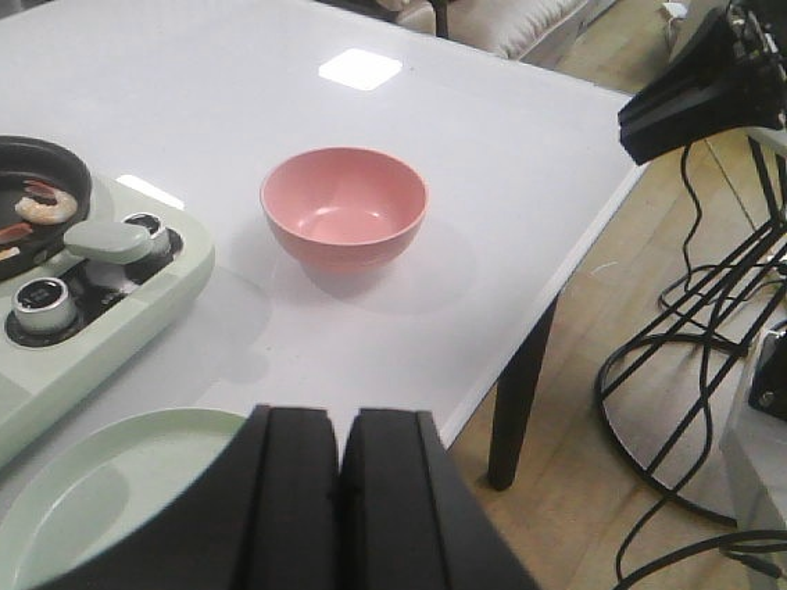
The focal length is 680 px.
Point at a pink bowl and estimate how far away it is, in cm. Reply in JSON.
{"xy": [344, 208], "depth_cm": 59.2}
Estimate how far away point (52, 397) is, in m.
0.401
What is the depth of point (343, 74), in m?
0.820
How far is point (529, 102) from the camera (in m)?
0.776
